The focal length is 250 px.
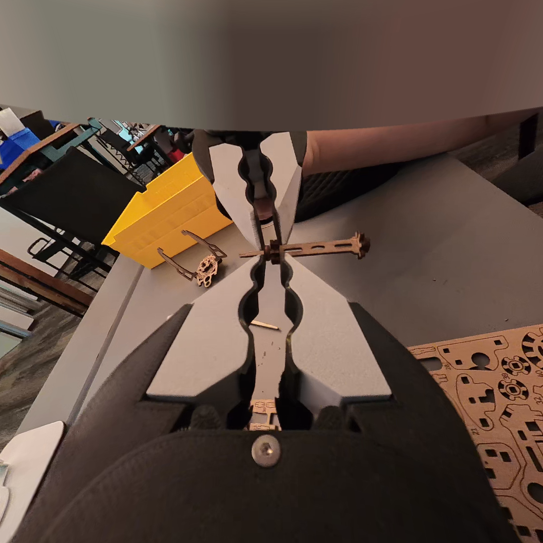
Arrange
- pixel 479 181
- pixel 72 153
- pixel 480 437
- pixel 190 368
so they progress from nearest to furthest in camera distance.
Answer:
1. pixel 190 368
2. pixel 480 437
3. pixel 479 181
4. pixel 72 153

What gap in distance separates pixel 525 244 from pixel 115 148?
210.54 inches

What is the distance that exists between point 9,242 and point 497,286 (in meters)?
5.37

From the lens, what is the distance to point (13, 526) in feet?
0.91

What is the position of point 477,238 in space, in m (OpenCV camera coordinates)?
(0.176, -0.027, 0.212)

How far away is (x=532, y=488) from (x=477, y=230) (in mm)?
181

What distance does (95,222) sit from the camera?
912mm

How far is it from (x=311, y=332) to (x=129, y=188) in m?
1.30

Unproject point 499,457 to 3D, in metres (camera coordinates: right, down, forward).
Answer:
(0.122, 0.100, 0.128)

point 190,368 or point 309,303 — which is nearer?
point 190,368

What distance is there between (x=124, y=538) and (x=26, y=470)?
1.581 ft

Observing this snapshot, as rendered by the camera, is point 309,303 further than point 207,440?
Yes

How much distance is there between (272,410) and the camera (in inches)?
8.25

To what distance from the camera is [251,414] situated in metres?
0.22

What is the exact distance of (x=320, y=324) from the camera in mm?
85

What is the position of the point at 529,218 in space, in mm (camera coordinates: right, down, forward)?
(209, -42, 200)

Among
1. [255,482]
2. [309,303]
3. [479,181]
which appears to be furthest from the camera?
[479,181]

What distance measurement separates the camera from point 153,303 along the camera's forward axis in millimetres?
443

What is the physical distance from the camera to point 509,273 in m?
0.18

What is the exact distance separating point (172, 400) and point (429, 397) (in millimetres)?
66

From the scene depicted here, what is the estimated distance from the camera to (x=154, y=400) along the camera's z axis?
0.207 ft

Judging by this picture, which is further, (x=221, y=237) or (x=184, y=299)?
(x=221, y=237)

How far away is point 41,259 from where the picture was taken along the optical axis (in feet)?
6.73
